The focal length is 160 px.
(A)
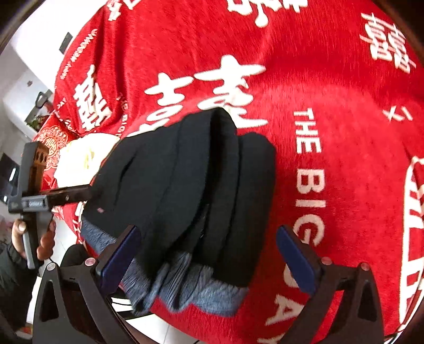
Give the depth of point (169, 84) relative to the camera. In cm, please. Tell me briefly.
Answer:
Somewhere near 39.5 centimetres.
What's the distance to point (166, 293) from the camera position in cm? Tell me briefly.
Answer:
Roughly 9.6 centimetres.
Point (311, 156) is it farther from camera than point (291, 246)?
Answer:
yes
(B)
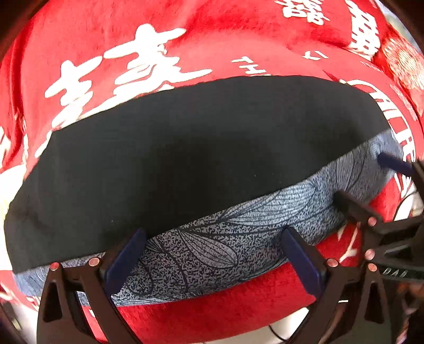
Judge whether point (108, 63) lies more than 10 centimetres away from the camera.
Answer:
yes
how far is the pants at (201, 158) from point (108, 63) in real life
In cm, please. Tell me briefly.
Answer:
Roughly 33.4 centimetres in a straight line.
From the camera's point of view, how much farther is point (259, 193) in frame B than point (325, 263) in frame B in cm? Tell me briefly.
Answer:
4.8 centimetres more distance.
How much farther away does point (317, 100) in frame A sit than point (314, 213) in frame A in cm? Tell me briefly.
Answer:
Approximately 8.2 centimetres.
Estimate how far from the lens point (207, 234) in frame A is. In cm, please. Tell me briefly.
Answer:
About 11.8 centimetres.
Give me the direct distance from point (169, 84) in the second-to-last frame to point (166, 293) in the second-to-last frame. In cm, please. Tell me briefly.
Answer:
Roughly 47.0 centimetres.
